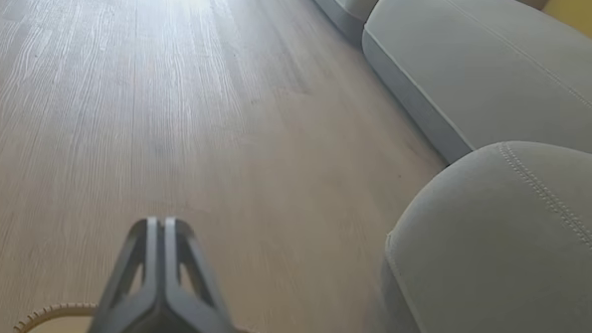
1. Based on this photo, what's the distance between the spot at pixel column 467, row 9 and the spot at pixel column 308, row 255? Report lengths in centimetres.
Approximately 93.3 centimetres.
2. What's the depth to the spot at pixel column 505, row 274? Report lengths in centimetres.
I'd estimate 61.0 centimetres.
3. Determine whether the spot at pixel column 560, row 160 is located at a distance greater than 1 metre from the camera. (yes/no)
No
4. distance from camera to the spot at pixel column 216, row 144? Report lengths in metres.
Maybe 1.052 metres.
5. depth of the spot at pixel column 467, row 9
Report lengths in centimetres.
Its depth is about 147.3 centimetres.
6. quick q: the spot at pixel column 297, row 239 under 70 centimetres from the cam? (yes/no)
No
